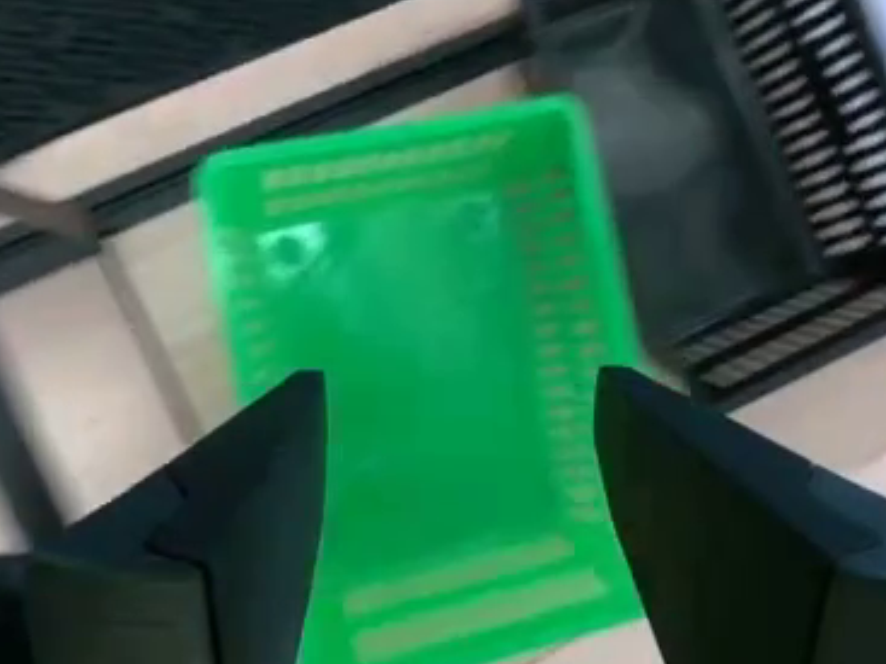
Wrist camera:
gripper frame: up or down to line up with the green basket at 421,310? down
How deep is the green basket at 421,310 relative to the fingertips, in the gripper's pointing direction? about 159 mm
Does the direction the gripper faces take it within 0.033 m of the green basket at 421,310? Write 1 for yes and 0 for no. 0
